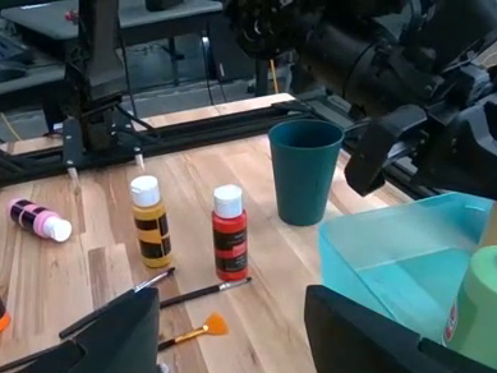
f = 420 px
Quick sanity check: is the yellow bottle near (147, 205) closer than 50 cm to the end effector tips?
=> Yes
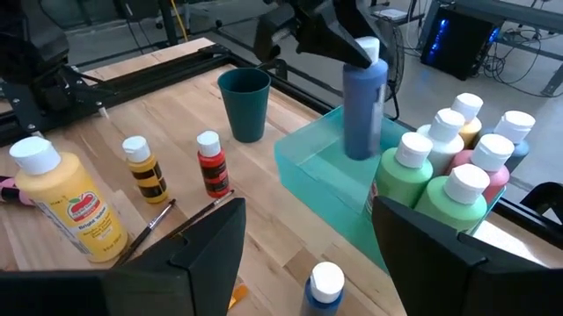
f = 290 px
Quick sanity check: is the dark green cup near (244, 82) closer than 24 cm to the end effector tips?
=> No
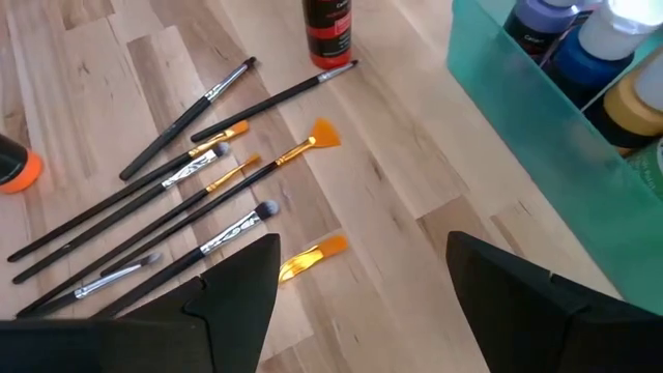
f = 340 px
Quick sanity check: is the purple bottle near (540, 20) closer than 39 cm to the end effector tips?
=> Yes
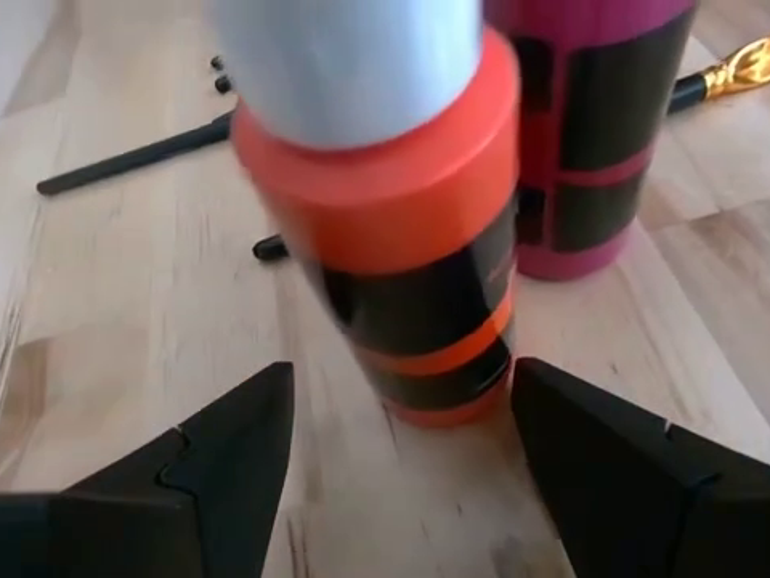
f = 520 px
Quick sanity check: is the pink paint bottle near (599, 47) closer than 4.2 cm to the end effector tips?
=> No
